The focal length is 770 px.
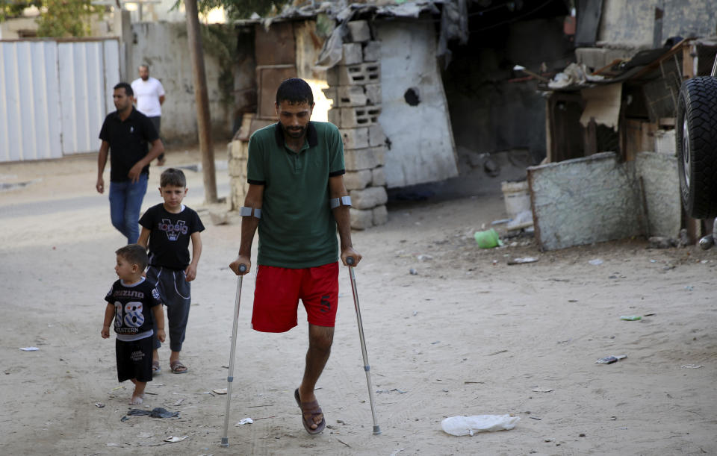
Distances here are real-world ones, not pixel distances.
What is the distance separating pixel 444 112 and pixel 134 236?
6209mm

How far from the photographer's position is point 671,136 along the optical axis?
25.6ft

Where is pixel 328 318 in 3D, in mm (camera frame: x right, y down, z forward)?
(-152, 454, 3871)

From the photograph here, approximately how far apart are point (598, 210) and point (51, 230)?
772 cm

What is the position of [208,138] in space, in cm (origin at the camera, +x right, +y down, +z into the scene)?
(-246, -147, 1265)

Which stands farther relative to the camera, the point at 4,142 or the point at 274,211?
the point at 4,142

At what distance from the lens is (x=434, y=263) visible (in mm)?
8969

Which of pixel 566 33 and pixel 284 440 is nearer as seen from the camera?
pixel 284 440

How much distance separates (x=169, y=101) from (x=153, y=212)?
576 inches

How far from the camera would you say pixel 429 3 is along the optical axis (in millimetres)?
10992

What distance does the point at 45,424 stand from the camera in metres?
4.26

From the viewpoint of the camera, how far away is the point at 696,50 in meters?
7.23

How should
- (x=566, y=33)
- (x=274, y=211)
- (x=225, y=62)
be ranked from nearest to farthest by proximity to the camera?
(x=274, y=211)
(x=566, y=33)
(x=225, y=62)

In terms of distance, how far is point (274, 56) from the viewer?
12633 millimetres

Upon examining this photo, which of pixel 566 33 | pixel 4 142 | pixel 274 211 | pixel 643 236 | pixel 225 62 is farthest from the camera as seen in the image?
pixel 225 62

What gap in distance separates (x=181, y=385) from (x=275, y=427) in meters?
1.09

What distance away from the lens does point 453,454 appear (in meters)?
3.64

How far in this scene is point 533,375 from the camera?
15.9ft

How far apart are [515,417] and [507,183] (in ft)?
20.7

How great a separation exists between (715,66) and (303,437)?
13.0ft

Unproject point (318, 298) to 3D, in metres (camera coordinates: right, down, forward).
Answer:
(-0.20, 0.35, 3.86)

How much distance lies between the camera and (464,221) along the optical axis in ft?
36.3

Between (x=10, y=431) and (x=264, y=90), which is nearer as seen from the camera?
(x=10, y=431)
